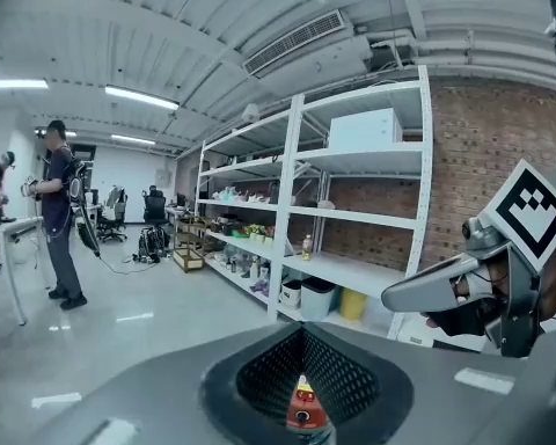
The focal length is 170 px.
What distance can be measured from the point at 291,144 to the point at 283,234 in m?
0.720

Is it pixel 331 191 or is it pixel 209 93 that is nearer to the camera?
pixel 331 191

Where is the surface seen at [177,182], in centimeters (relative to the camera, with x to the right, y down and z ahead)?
(-349.5, -141.8, 575.9)

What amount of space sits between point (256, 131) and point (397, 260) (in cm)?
198.4

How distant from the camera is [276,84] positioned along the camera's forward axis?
1.936 m

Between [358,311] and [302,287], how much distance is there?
494 mm

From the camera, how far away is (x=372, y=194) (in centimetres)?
149.4

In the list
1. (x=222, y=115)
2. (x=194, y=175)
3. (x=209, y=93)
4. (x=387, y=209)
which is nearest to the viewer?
(x=387, y=209)

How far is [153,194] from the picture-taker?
157.93 inches

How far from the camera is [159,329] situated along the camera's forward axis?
1.083 metres

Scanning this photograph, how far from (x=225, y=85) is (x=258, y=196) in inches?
85.08

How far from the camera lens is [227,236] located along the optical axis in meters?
2.035

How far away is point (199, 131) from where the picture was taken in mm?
4370

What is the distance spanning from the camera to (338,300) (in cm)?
134.1

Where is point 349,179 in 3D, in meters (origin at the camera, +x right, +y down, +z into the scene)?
(0.705, -0.449, 1.645)

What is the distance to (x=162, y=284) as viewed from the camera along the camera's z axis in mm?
1798

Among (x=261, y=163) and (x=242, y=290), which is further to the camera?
(x=242, y=290)
